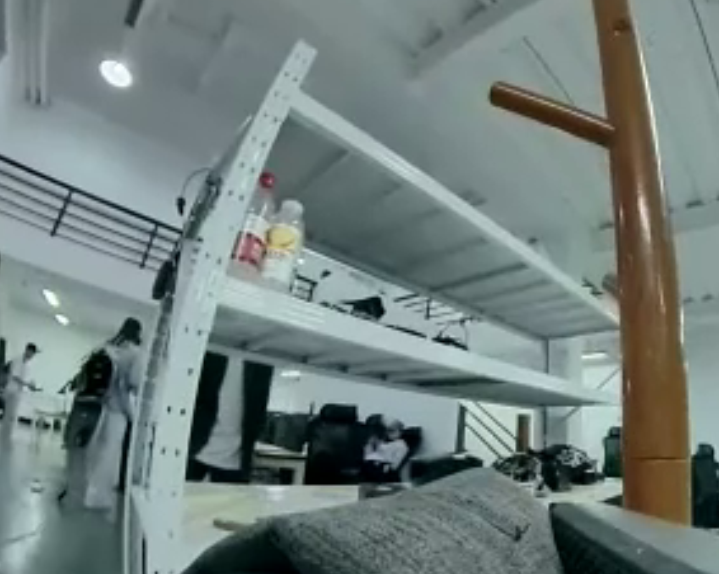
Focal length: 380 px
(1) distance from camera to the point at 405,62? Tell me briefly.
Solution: 1.794 m or so.
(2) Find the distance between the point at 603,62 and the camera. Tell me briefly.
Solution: Around 0.213 m.
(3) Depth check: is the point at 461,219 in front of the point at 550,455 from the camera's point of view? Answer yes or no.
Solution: yes
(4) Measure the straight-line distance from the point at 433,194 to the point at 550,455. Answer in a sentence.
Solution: They're about 1.269 m apart.
